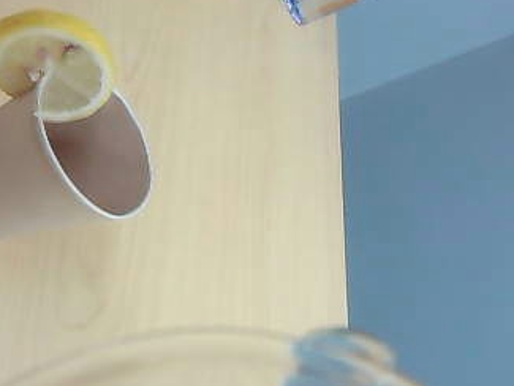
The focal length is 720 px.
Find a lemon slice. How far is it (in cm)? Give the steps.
Position in the image: (52, 51)
Edges: (32, 88), (81, 20)
Apparent size = √((81 - 32)² + (88 - 20)²) = 84 px
Actual size ≈ 3.7 cm
Distance from the camera = focal length · actual size / apparent size = 720 · 3.7 / 84 = 31.7 cm
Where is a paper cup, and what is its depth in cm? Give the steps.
Position in the image: (15, 176)
Edges: (19, 97), (41, 228)
Apparent size = √((41 - 19)² + (228 - 97)²) = 133 px
Actual size ≈ 6.1 cm
Distance from the camera = focal length · actual size / apparent size = 720 · 6.1 / 133 = 33.0 cm
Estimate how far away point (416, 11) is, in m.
2.344
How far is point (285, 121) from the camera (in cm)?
79.7
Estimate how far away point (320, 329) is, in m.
0.733
